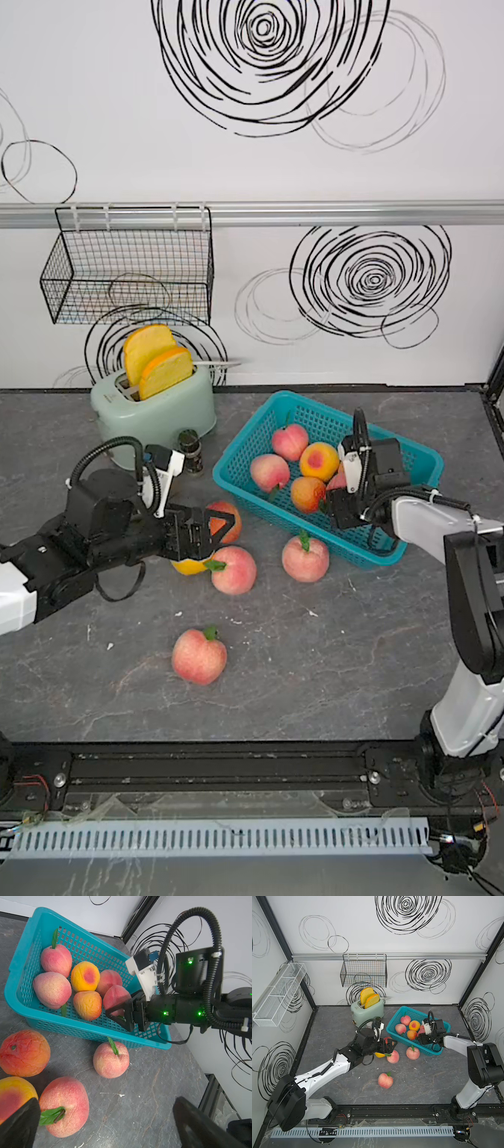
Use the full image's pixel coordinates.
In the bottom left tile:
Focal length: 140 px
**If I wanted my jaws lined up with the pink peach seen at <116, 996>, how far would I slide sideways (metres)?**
Around 0.025 m to the right.

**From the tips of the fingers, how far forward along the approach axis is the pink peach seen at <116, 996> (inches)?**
The pink peach seen at <116, 996>: 10.3 in.

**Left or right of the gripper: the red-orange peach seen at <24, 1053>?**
I'm going with left.

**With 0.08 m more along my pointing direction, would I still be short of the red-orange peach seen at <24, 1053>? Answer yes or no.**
yes

